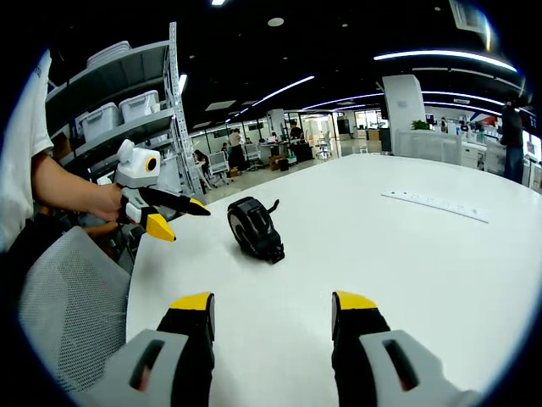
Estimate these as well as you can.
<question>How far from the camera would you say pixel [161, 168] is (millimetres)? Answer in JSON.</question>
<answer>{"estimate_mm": 974}</answer>
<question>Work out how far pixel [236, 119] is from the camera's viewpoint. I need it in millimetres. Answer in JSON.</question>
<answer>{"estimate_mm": 5157}</answer>
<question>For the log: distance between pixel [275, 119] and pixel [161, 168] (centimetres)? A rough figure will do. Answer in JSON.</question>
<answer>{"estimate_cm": 479}</answer>
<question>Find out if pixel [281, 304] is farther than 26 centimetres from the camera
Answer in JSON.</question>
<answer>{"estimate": false}</answer>
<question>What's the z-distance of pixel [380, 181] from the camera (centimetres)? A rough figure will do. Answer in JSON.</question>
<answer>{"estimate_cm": 47}</answer>
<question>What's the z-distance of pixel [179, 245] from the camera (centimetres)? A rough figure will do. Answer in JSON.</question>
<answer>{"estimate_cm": 36}</answer>
